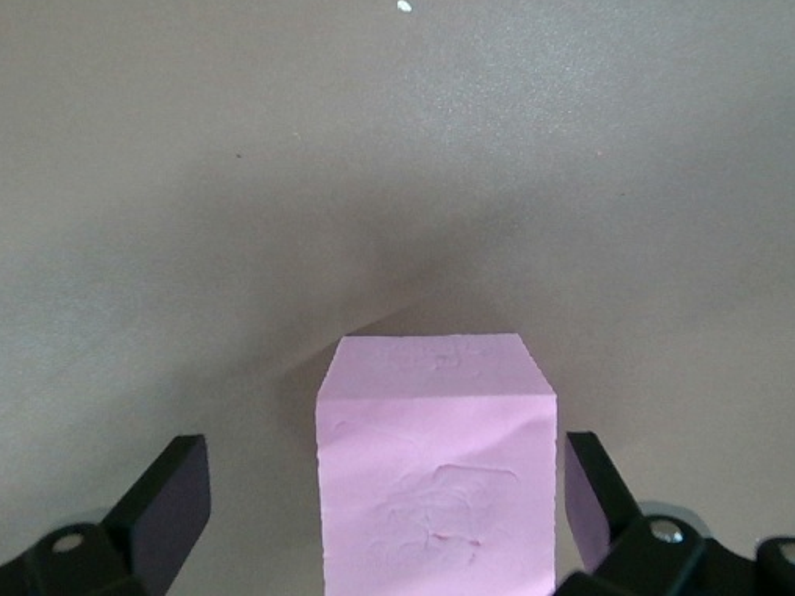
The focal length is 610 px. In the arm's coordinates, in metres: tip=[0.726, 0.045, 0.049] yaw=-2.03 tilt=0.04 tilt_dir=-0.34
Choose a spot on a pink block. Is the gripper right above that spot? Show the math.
Pink block: at (437, 463)
Where the gripper would land: (386, 443)
Gap right in the picture ≈ 0.014 m
Gap up in the picture ≈ -0.003 m
Picture right, in the arm's axes = (cos(yaw), sin(yaw)) = (cos(-2.03), sin(-2.03)) = (-0.443, -0.896)
Picture up, in the arm's axes = (-sin(yaw), cos(yaw)) = (0.896, -0.443)
Move = gap right × picture right + gap up × picture up = 0.014 × (-0.443, -0.896) + (-0.003) × (0.896, -0.443) = (-0.009, -0.011) m
Target = tip + move = (0.726, 0.045) + (-0.009, -0.011) = (0.717, 0.034) m
Distance to move = √((-0.009)² + (-0.011)²) = 0.014 m
Lined up (within 0.02 m)? 0.014 < 0.02, so yes
